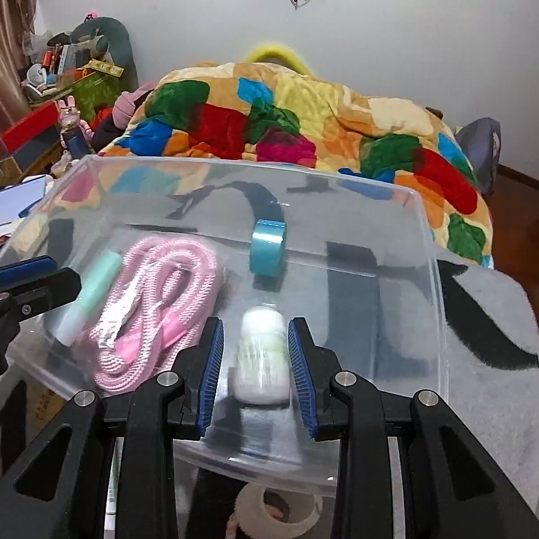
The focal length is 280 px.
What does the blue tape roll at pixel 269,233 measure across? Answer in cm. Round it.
About 2 cm across.
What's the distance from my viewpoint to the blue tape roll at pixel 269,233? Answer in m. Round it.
Around 0.17 m.
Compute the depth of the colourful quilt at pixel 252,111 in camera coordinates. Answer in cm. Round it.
Roughly 59 cm from the viewpoint.
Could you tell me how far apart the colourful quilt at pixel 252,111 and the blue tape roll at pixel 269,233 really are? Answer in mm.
roughly 532 mm
